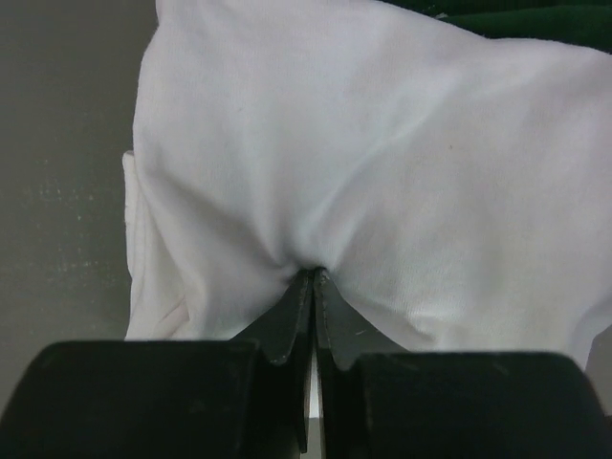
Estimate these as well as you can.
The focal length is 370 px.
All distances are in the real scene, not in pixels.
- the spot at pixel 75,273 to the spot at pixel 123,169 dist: 0.05 m
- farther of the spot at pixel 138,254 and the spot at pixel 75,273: The spot at pixel 75,273
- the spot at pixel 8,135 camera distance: 0.14 m
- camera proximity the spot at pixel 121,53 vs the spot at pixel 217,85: The spot at pixel 217,85
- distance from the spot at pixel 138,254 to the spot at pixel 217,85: 0.07 m
